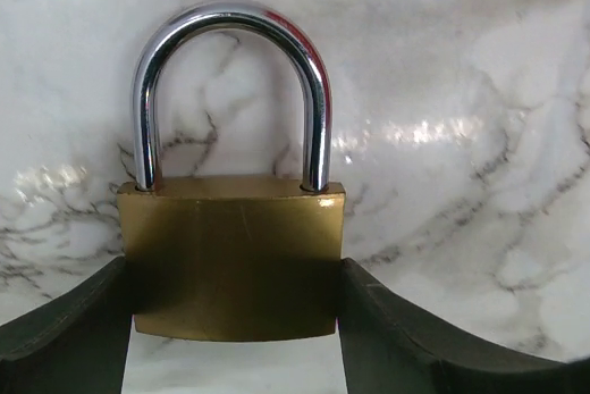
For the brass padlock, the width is 5 centimetres.
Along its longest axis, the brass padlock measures 10 centimetres.
